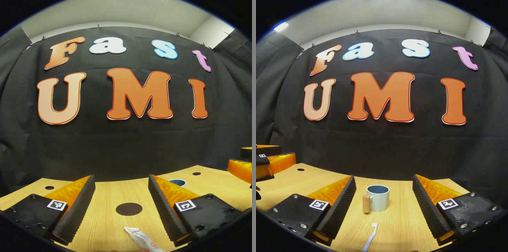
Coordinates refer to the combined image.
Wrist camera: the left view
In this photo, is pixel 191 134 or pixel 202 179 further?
pixel 191 134

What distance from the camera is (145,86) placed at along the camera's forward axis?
0.543 metres

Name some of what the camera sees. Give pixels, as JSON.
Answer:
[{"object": "desktop", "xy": [108, 223]}]

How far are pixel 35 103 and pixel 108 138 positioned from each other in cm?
49.2

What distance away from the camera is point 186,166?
0.597 meters

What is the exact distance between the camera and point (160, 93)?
0.557m

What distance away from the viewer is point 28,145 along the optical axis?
47.3 cm

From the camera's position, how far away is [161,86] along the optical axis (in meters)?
0.558

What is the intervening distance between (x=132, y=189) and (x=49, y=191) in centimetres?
40.8

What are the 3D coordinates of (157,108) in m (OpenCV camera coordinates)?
(0.164, -0.106, 0.557)

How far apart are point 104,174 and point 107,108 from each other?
0.389 meters

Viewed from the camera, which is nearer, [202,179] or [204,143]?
[202,179]

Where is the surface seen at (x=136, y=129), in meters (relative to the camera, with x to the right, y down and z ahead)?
(0.055, 0.022, 0.551)

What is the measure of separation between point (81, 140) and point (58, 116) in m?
0.182

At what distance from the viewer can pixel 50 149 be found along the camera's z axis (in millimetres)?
491

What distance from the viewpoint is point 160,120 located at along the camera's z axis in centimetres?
56.8

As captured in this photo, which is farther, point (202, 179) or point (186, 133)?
point (186, 133)

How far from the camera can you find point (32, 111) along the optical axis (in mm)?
474
